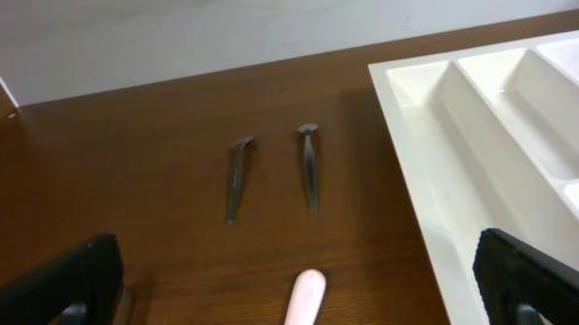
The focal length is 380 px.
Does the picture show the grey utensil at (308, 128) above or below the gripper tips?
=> above
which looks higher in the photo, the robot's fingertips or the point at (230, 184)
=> the point at (230, 184)
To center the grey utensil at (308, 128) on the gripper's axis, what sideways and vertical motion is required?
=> 0.008 meters to the right; 0.128 meters down
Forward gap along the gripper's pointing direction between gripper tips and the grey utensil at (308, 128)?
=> 0.312 meters
